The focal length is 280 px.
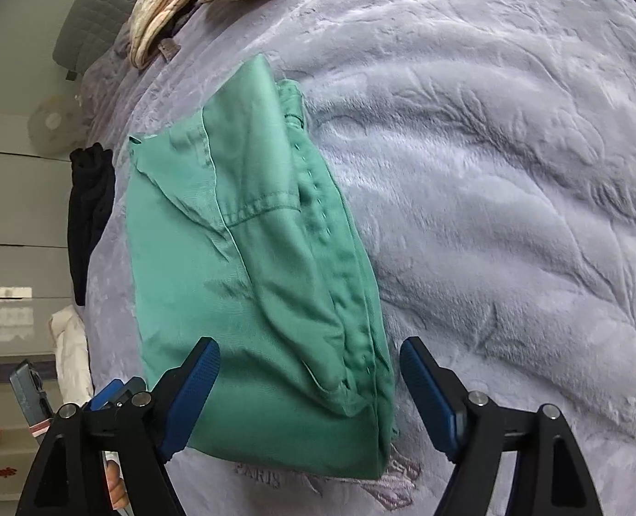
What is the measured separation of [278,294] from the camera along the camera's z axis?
0.504ft

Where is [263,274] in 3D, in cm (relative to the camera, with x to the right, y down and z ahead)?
(-3.1, 1.0, 15.9)

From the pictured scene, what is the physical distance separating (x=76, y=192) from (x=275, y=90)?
26.97 inches

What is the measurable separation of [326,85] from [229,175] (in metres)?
0.09

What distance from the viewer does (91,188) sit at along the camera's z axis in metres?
0.53

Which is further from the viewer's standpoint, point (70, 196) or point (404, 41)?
point (70, 196)

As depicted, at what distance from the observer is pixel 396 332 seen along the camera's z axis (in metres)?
0.15

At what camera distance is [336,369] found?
138mm

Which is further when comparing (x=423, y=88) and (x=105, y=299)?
(x=105, y=299)

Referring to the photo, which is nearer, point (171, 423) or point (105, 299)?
point (171, 423)

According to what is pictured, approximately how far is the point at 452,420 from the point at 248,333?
135 millimetres

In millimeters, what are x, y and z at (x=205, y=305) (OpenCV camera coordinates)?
(-84, 36, 199)

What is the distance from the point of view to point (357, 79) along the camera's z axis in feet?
0.53

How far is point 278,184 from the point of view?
0.15 meters

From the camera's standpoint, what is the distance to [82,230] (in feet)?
1.79

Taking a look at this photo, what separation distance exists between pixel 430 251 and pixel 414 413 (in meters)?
0.09

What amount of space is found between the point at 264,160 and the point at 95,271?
641 mm

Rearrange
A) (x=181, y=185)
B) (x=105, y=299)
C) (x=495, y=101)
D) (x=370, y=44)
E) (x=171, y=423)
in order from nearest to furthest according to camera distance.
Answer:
1. (x=171, y=423)
2. (x=495, y=101)
3. (x=370, y=44)
4. (x=181, y=185)
5. (x=105, y=299)

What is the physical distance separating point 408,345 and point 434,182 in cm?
8.4

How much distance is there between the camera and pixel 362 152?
0.543ft

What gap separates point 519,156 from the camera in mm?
110

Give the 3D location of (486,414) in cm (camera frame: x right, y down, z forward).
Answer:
(4.9, 4.4, 6.1)

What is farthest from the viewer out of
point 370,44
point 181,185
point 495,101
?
point 181,185
